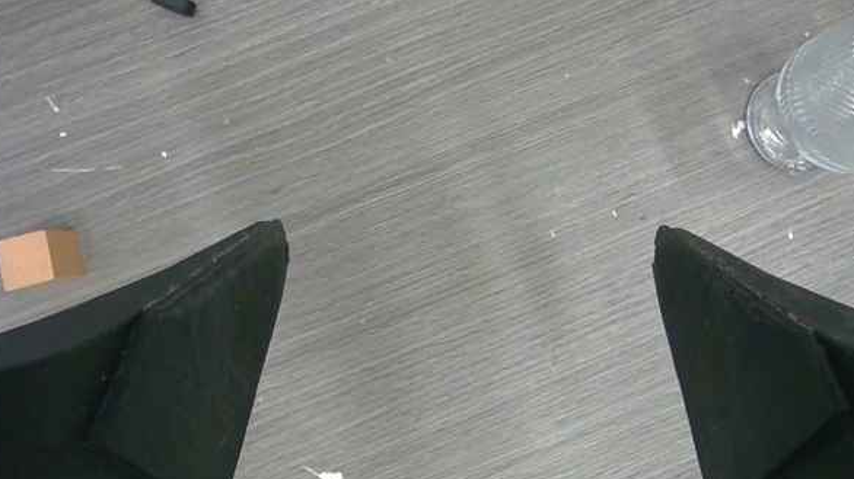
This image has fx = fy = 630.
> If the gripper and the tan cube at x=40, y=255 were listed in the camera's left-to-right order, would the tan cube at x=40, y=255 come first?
yes
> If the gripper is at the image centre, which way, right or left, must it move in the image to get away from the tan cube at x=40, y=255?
right
